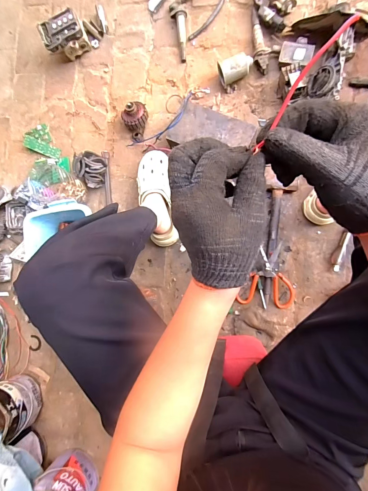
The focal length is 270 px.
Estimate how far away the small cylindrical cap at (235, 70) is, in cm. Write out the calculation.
Endpoints: (219, 75), (253, 61)
True size ≈ 10.2 cm
Size in pixels = √((253 − 219)² + (75 − 61)²) = 37 px
Depth = focal length × true size ÷ size in pixels = 270 × 10.2 ÷ 37 = 74.4 cm
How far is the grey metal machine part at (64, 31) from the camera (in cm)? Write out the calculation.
Endpoints: (52, 17), (75, 59)
True size ≈ 14.7 cm
Size in pixels = √((75 − 52)² + (59 − 17)²) = 48 px
Depth = focal length × true size ÷ size in pixels = 270 × 14.7 ÷ 48 = 82.7 cm
